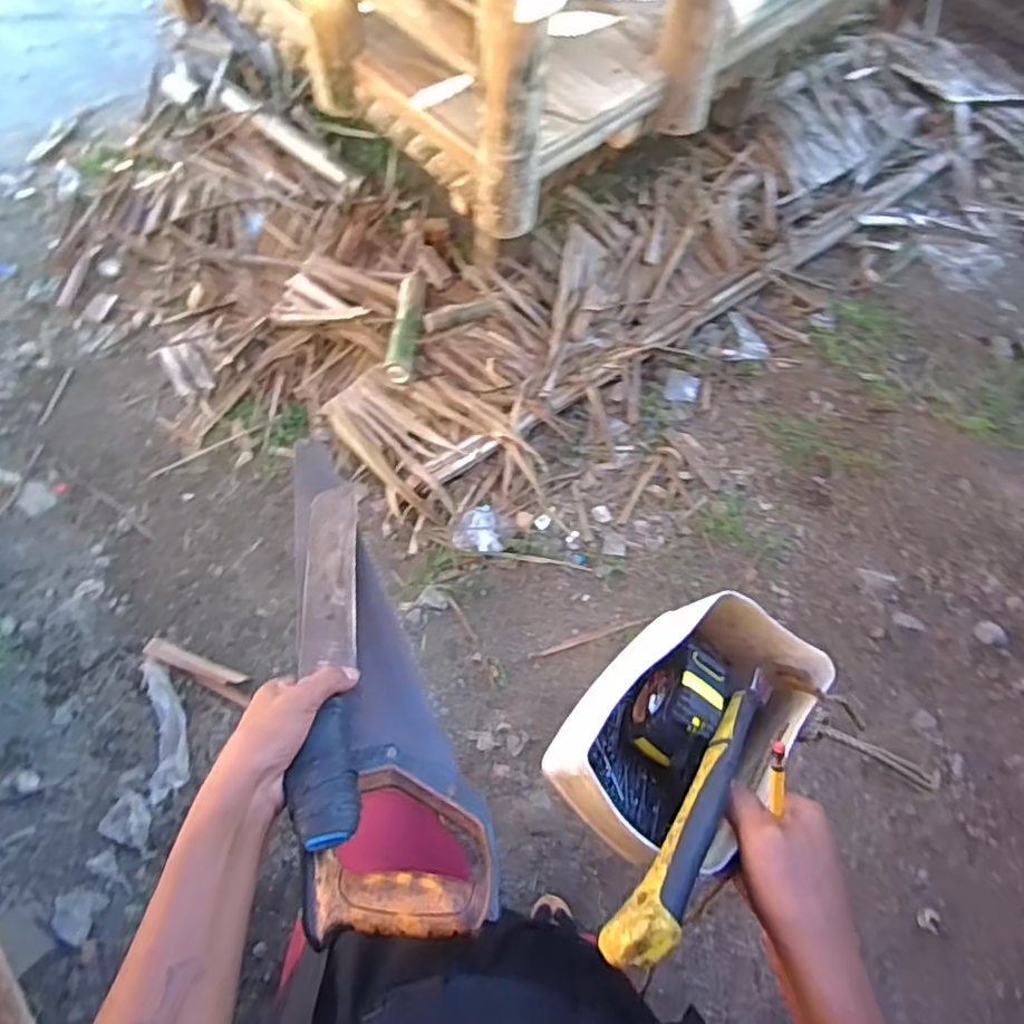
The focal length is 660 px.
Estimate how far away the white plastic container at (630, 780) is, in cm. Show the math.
Endpoints: (772, 617), (603, 841)
Real span: about 20.8 cm
Span in the image = sqrt((772 - 603)^2 + (841 - 617)^2) = 281 px
Depth = focal length * real span / span in the image = 660 * 20.8 / 281 = 48.9 cm
